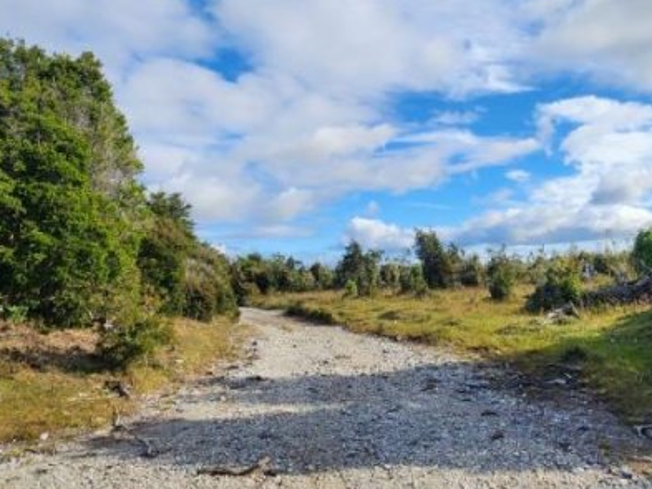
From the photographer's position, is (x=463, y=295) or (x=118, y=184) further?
(x=463, y=295)

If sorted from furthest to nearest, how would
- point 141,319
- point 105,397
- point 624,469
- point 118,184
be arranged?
point 118,184 → point 141,319 → point 105,397 → point 624,469

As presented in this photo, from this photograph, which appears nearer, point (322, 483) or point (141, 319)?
point (322, 483)

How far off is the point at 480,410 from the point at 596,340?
6179mm

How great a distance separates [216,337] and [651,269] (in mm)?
15439

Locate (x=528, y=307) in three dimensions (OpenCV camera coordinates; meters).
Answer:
(7.38, 2.31, 22.02)

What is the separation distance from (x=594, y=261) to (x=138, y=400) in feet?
84.3

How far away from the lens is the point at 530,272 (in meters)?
32.4

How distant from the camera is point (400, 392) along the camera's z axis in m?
11.4

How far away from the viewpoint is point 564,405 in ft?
31.9

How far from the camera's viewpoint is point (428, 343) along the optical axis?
1804 centimetres

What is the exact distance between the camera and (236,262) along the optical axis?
52.4 meters

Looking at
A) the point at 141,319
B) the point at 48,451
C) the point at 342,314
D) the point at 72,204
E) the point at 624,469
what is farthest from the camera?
the point at 342,314

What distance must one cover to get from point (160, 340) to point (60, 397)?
3252 mm

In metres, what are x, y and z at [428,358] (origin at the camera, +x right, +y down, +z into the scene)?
(2.57, 2.82, 15.30)

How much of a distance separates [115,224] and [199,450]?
1255 cm

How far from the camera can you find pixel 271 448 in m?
8.30

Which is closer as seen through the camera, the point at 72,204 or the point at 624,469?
the point at 624,469

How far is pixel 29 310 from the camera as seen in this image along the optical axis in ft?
58.7

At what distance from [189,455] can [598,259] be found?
91.1 feet

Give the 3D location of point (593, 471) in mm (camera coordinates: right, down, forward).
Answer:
(2911, 2480, 6546)

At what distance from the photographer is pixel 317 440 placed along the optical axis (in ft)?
28.0

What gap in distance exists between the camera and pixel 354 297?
123 feet
